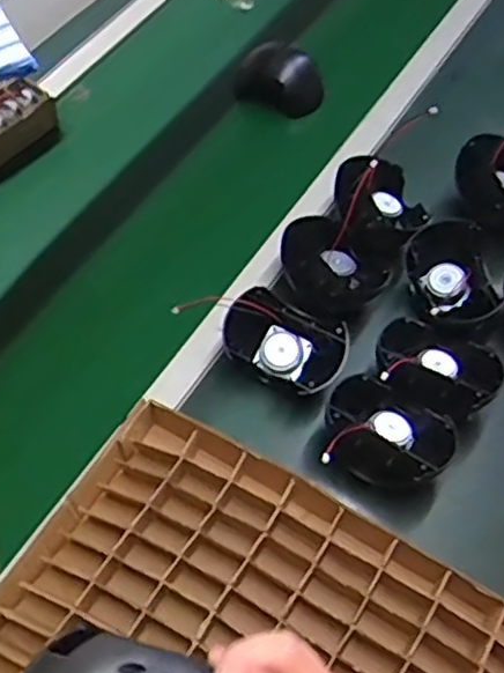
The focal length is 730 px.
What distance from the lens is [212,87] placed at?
1.068 metres

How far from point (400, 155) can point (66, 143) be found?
1.532ft

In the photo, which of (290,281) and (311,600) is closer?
(311,600)

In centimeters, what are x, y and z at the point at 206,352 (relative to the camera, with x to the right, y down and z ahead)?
(-5.0, 1.8, 78.0)

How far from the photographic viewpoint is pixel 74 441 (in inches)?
34.06

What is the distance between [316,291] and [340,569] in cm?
31.3

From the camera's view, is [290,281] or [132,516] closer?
[132,516]

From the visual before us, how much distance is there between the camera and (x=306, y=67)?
1.059 m

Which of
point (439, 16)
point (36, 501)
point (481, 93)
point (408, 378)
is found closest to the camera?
point (408, 378)

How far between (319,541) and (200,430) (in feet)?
0.544

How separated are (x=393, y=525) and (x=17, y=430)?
0.440 meters

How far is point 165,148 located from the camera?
3.440 feet

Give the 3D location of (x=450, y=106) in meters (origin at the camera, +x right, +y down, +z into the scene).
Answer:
(0.290, -0.333, 1.101)

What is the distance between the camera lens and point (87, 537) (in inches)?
26.71

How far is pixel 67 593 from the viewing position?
659 millimetres

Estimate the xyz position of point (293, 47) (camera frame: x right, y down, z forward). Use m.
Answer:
(0.056, -0.402, 1.051)

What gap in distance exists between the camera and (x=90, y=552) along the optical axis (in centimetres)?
67.5

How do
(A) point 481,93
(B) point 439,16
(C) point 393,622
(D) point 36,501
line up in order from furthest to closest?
(B) point 439,16
(A) point 481,93
(D) point 36,501
(C) point 393,622

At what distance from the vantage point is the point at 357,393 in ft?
2.516

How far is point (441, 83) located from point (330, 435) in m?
0.624

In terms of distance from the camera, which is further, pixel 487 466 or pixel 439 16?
pixel 439 16

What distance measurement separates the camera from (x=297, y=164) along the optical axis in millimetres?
1157

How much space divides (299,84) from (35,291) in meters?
0.496
